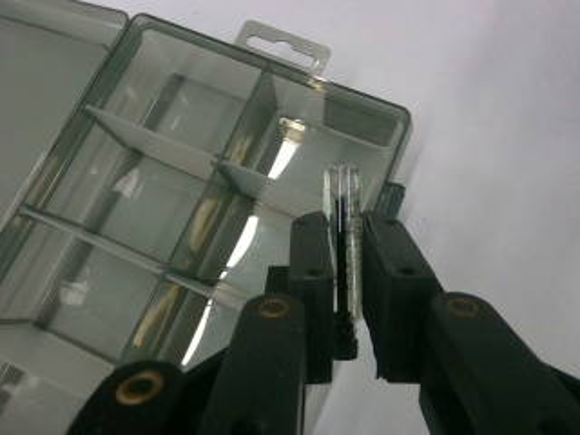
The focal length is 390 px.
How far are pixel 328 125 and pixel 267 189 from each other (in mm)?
51

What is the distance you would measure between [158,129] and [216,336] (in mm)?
108

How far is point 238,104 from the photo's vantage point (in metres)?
0.21

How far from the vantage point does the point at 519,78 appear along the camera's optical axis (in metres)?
0.20

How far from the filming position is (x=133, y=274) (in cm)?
19.2

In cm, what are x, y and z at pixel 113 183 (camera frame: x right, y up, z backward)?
(-8.8, 1.7, -20.2)

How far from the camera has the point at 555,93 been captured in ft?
0.64

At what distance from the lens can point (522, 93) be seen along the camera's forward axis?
195 millimetres

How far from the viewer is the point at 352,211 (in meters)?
0.09

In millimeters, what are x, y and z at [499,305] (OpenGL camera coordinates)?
(96, -40, -175)

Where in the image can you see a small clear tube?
[345, 238]

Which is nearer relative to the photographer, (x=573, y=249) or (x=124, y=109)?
(x=573, y=249)

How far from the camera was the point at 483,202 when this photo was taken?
186 mm

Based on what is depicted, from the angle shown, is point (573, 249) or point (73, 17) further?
point (73, 17)

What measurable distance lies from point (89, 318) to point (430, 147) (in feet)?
0.60

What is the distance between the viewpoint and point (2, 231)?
6.34 inches

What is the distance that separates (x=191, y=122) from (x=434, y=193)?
5.03 inches

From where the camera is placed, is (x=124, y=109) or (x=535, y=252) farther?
(x=124, y=109)
